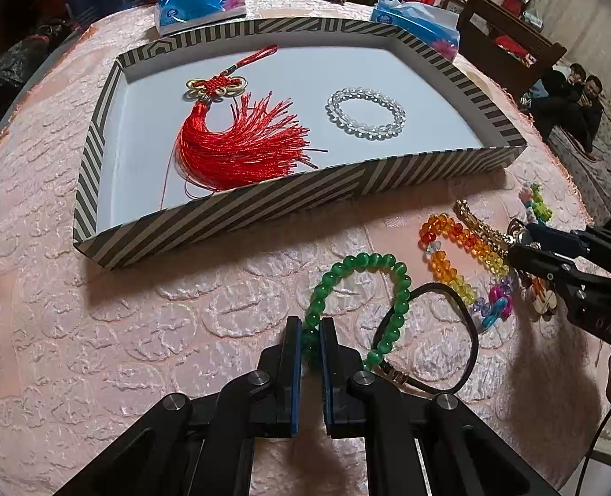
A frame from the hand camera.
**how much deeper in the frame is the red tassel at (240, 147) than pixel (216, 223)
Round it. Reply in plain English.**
0.04 metres farther.

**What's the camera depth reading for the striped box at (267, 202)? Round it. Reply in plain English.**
Roughly 0.13 metres from the viewpoint.

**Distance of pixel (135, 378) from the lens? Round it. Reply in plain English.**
Maybe 0.10 metres.

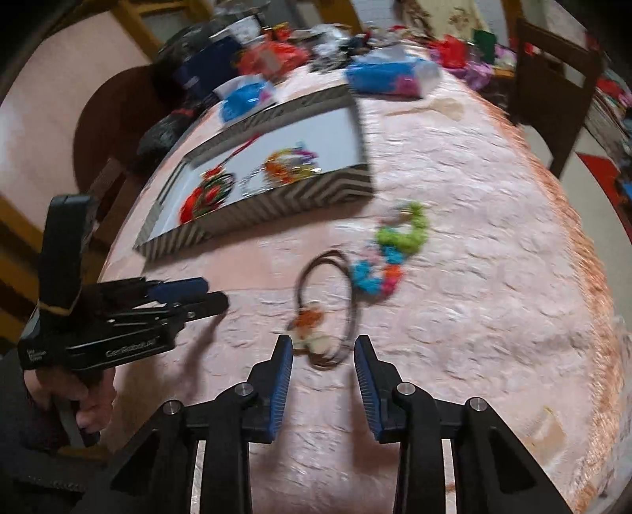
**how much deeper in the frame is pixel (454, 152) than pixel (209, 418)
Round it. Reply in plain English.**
0.13 metres farther.

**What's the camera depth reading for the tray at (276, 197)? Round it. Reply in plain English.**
Roughly 0.20 metres from the viewpoint.

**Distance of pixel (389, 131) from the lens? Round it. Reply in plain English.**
Maybe 0.24 metres.

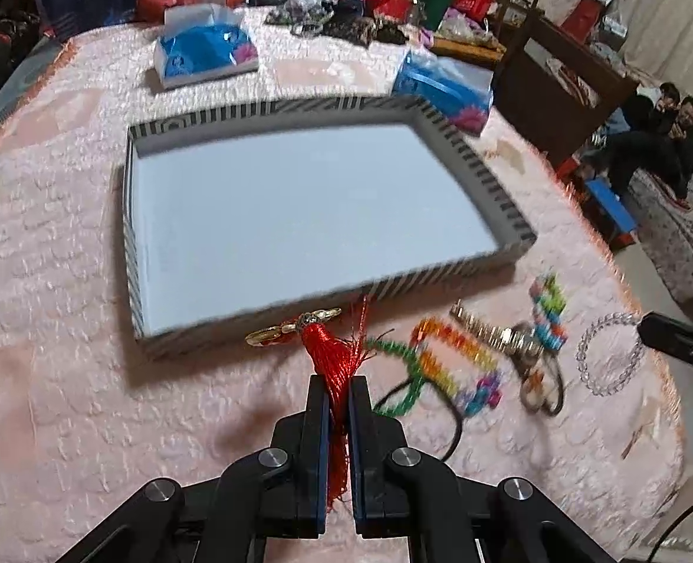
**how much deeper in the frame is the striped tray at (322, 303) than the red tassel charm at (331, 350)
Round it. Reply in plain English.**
0.10 metres farther.

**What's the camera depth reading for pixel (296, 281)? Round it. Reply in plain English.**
Roughly 0.26 metres from the viewpoint.

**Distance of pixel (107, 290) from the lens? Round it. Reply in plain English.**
Maybe 0.23 metres.

